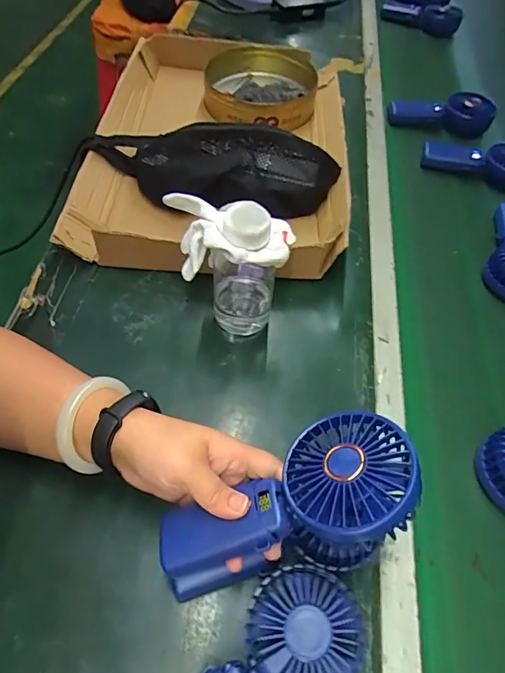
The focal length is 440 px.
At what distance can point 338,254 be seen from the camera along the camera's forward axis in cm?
52.8

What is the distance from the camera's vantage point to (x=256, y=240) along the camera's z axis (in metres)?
0.39

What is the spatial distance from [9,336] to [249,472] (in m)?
0.24

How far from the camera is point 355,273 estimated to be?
55.7cm

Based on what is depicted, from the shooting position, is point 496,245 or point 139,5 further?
point 139,5

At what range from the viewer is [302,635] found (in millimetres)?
304

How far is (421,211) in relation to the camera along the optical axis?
2.252 feet

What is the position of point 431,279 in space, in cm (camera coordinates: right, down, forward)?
(24.5, -7.8, 60.7)

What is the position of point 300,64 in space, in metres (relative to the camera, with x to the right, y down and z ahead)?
(0.081, -0.458, 0.746)

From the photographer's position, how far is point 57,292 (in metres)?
0.51

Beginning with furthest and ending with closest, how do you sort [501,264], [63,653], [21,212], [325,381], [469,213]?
[21,212]
[469,213]
[501,264]
[325,381]
[63,653]

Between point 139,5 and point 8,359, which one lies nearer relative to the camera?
point 8,359

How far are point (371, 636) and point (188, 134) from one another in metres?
0.57

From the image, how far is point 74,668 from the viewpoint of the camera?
0.32 metres

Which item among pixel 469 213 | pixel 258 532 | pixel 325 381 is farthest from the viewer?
pixel 469 213

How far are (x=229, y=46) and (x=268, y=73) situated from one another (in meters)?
0.08

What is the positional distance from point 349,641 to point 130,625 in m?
0.17

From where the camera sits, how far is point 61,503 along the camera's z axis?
1.291 feet

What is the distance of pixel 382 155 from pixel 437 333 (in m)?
0.32

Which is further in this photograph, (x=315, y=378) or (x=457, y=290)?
(x=457, y=290)

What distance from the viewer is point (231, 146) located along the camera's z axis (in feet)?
1.80

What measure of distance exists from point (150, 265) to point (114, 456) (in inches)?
10.47

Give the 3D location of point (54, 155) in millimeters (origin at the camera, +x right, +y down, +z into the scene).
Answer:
(-712, -651, 1591)
